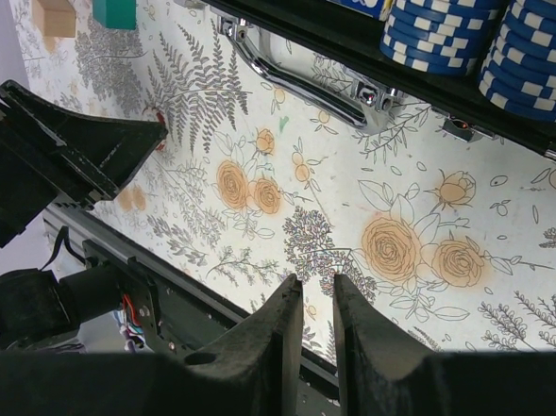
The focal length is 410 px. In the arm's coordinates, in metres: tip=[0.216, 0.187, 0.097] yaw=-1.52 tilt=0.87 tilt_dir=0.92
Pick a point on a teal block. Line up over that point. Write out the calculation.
Teal block: at (120, 21)
Going straight down, the gripper lands at: (438, 218)
Offset right in the picture ≈ -0.300 m
Offset up in the picture ≈ 0.117 m
Picture right, in the arm's axes = (cos(yaw), sin(yaw)) = (cos(-1.52), sin(-1.52)) = (0.051, -0.999)
Picture up, in the arm's axes = (-sin(yaw), cos(yaw)) = (0.999, 0.051)
Move = offset right × picture right + offset up × picture up = -0.300 × (0.051, -0.999) + 0.117 × (0.999, 0.051) = (0.102, 0.306) m
Target = tip + move = (0.216, 0.187) + (0.102, 0.306) = (0.318, 0.493) m
Distance to move = √(0.102² + 0.306²) = 0.323 m
Already lined up (within 0.02 m)? 0.323 ≥ 0.02, so no
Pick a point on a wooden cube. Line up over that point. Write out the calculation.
Wooden cube: at (61, 23)
Going straight down, the gripper lands at: (438, 218)
Offset right in the picture ≈ -0.425 m
Offset up in the picture ≈ 0.127 m
Picture right, in the arm's axes = (cos(yaw), sin(yaw)) = (cos(-1.52), sin(-1.52)) = (0.051, -0.999)
Picture up, in the arm's axes = (-sin(yaw), cos(yaw)) = (0.999, 0.051)
Move = offset right × picture right + offset up × picture up = -0.425 × (0.051, -0.999) + 0.127 × (0.999, 0.051) = (0.105, 0.431) m
Target = tip + move = (0.216, 0.187) + (0.105, 0.431) = (0.321, 0.618) m
Distance to move = √(0.105² + 0.431²) = 0.444 m
Already lined up (within 0.02 m)? 0.444 ≥ 0.02, so no
